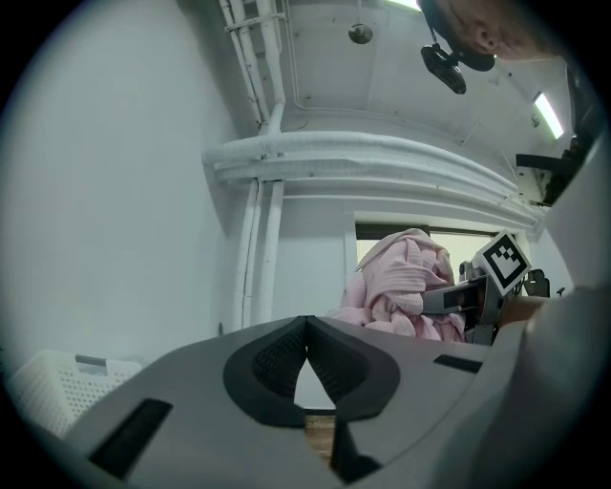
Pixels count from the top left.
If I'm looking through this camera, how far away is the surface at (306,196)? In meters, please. It's 1.283 meters away.
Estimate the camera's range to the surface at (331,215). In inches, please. The depth is 48.3 inches.
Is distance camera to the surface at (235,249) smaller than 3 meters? yep
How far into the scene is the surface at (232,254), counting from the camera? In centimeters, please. Roughly 120.0 centimeters from the viewpoint.
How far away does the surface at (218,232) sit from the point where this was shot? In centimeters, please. Looks like 110.7 centimeters.
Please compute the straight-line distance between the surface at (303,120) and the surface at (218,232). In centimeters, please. My estimate is 156.4 centimeters.
